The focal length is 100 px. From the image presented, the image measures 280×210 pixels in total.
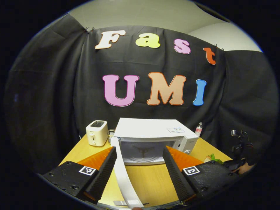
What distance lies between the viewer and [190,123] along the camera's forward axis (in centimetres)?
81.2

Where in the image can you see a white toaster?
(96,133)

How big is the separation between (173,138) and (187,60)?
2.650 ft

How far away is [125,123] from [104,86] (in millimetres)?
423

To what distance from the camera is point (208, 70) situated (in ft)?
2.45

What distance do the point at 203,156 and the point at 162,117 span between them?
50.6cm

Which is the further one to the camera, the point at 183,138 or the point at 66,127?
the point at 66,127

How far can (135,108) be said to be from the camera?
764 millimetres

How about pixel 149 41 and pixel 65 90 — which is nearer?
pixel 65 90

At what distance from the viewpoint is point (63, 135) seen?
559mm

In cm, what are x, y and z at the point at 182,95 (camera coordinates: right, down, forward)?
(37.5, -9.8, 76.7)

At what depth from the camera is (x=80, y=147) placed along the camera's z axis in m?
0.47

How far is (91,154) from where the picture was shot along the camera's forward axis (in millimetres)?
437

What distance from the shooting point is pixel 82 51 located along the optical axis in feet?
2.01

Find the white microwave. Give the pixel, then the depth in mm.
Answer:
(152, 131), 394 mm

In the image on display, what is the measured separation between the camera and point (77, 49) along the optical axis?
0.56 metres

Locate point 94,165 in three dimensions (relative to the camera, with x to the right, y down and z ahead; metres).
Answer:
(-0.053, 0.078, 0.076)

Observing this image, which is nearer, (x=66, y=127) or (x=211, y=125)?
(x=66, y=127)

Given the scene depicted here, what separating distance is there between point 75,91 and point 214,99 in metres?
1.37
